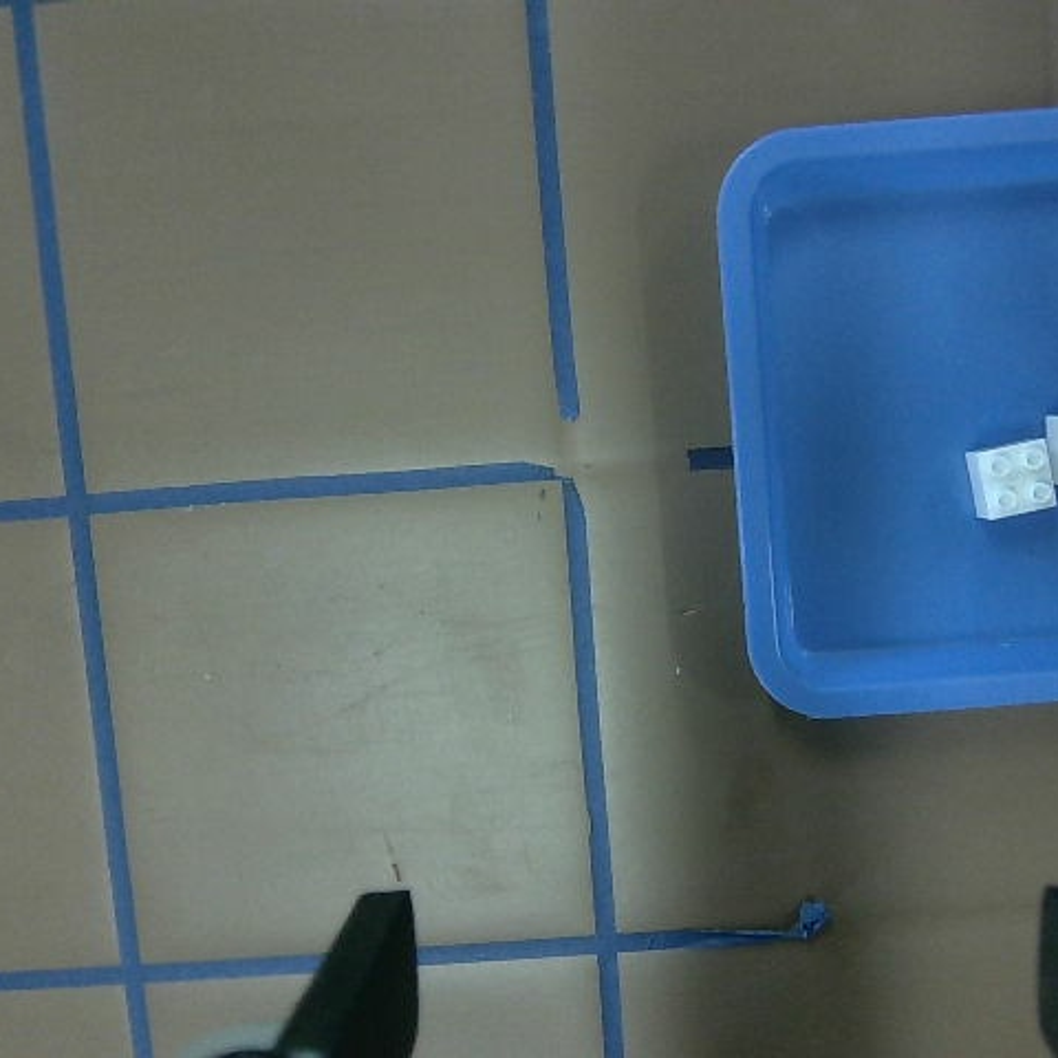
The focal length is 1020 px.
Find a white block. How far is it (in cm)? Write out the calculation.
Location: (1012, 483)
Endpoints: (973, 487), (1051, 472)
Size in pixels = √((1051 - 973)² + (487 - 472)²) = 79 px
Actual size ≈ 3.6 cm
Depth = focal length · actual size / size in pixels = 1020 · 3.6 / 79 = 46.5 cm
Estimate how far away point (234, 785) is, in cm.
50.9
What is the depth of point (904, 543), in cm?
49.5
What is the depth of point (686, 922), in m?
0.514
